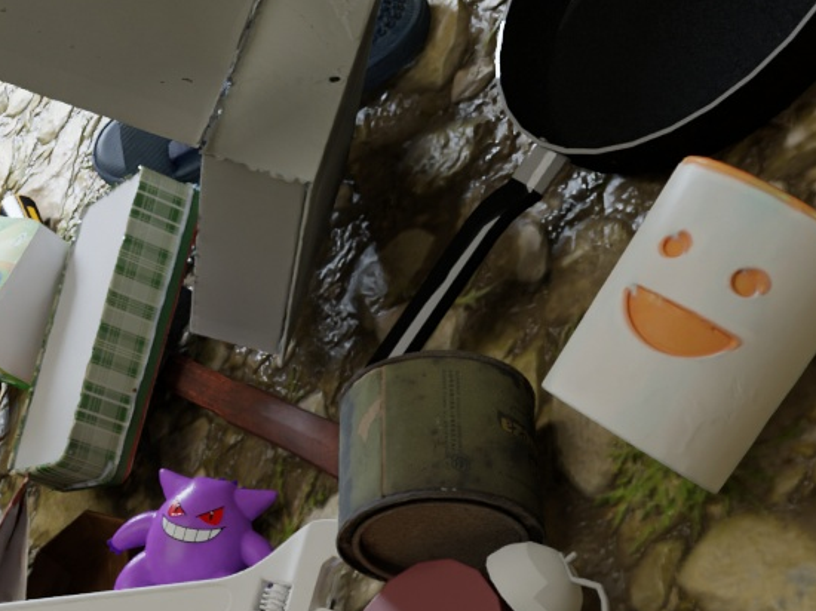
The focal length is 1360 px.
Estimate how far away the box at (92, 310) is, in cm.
88.8
